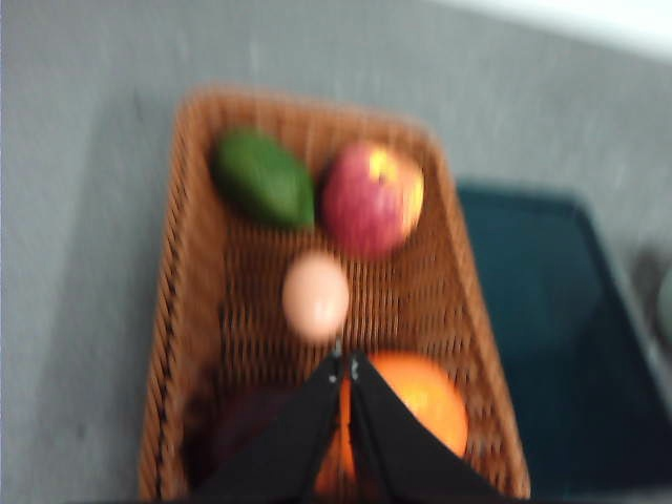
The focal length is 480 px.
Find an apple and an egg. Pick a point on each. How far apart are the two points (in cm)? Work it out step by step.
Apple: pixel (374, 186), depth ≈ 30.6 cm
Egg: pixel (316, 291), depth ≈ 29.2 cm
Offset across the image ≈ 7.6 cm
Depth offset = 30.6 - 29.2 = 1.4 cm
Distance = √(offset across the image² + depth offset²) = √(7.6² + 1.4²) = 7.7 cm
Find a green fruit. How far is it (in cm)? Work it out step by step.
Position in the image: (257, 175)
Opposite edges: (219, 145), (314, 219)
Apparent size = √((314 - 219)² + (219 - 145)²) = 120 px
Actual size ≈ 7.9 cm
Distance from the camera = focal length × actual size / apparent size = 480 × 7.9 / 120 = 31.6 cm
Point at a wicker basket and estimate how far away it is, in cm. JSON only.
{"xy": [223, 338], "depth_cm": 30.0}
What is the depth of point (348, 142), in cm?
37.0
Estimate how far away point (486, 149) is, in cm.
48.3
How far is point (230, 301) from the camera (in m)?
0.31
